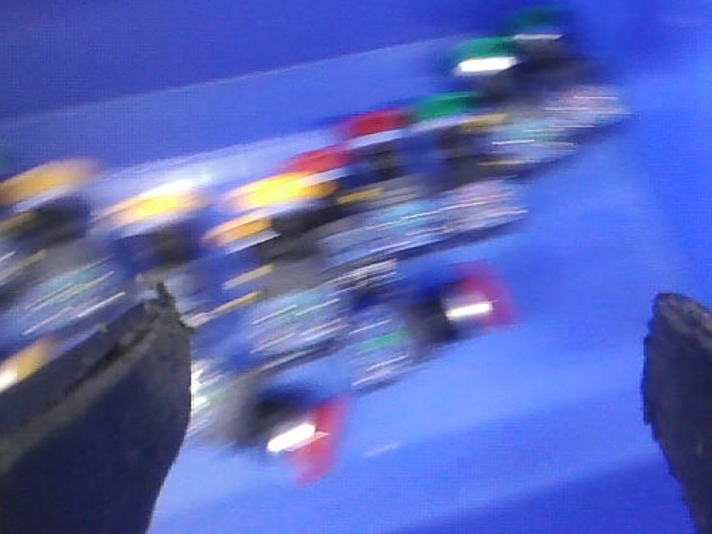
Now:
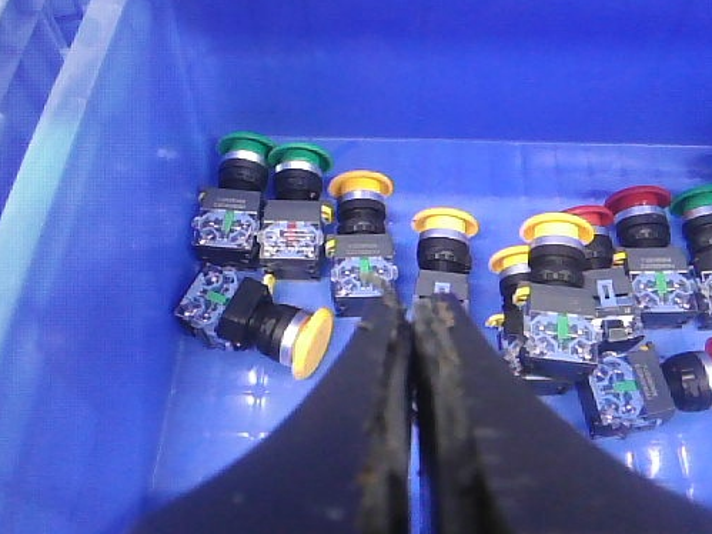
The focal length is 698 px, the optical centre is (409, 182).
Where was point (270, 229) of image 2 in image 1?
out of view
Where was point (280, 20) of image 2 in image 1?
out of view
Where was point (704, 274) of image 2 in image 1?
[450, 195]
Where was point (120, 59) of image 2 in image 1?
out of view
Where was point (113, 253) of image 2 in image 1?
out of view
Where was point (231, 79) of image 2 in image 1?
out of view
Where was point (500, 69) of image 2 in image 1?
[179, 7]
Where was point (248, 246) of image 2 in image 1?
out of view
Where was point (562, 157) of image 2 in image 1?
[297, 84]
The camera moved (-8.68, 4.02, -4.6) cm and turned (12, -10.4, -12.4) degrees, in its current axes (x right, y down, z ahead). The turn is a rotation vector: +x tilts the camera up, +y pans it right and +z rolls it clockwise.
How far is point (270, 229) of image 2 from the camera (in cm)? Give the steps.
Same point in image 1: out of view, so can't triangulate
Estimated depth ≈ 39.0 cm
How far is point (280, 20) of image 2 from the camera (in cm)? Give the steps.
Same point in image 1: out of view, so can't triangulate
Estimated depth ≈ 37.7 cm
